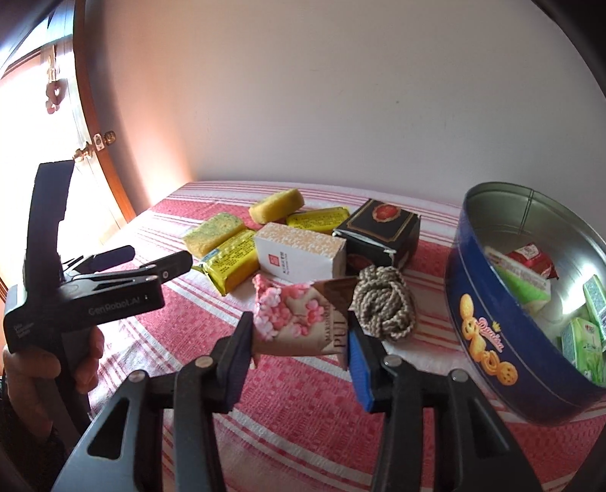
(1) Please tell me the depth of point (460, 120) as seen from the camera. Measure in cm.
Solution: 22.1 centimetres or so.
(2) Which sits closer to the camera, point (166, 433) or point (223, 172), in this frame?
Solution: Pretty sure it's point (166, 433).
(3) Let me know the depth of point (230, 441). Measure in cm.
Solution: 10.3 centimetres from the camera.
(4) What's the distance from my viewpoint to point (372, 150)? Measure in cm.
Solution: About 31.6 centimetres.
